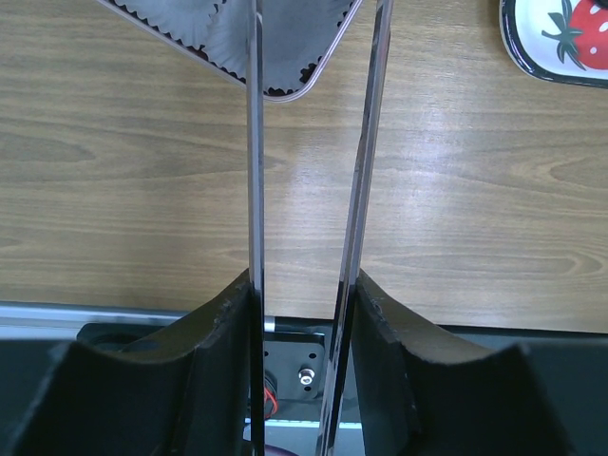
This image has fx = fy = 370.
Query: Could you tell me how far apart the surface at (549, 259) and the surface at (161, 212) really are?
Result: about 29.9 centimeters
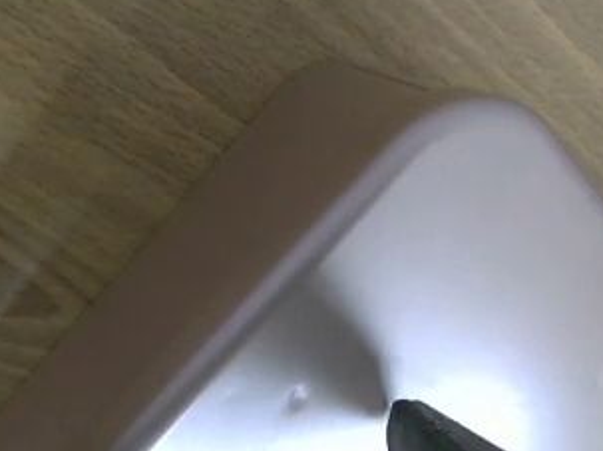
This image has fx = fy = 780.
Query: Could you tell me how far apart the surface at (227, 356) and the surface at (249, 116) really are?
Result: about 7.8 centimeters
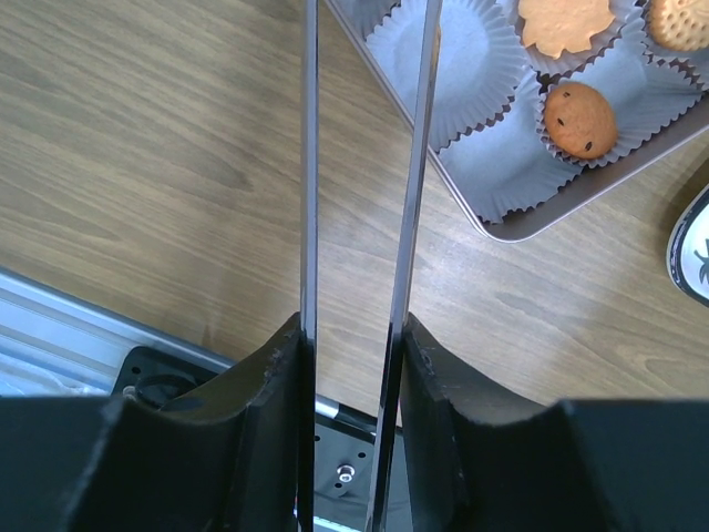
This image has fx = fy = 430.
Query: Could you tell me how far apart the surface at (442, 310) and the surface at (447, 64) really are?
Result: about 15.5 centimeters
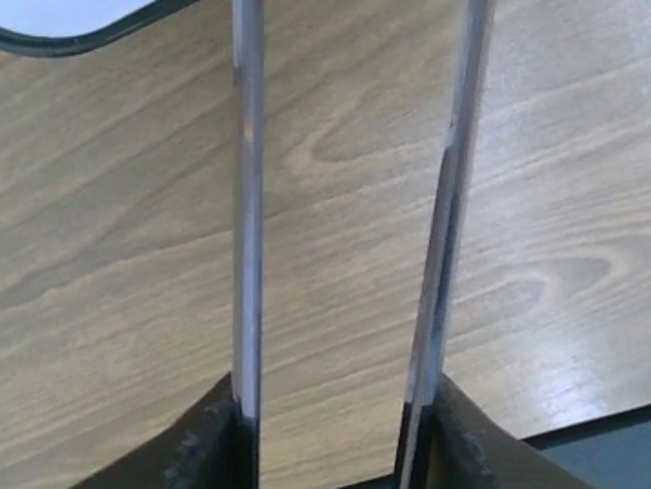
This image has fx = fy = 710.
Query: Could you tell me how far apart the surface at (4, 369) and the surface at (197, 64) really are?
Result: about 15.2 centimeters
